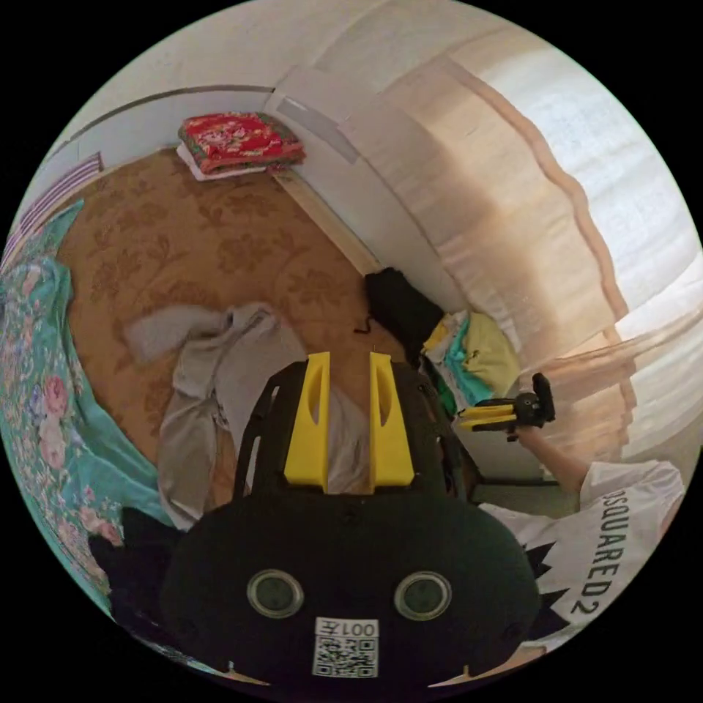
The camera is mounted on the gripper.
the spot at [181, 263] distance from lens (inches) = 20.1
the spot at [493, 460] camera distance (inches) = 57.0
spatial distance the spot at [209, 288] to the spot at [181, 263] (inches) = 6.1
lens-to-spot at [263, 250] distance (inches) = 27.1
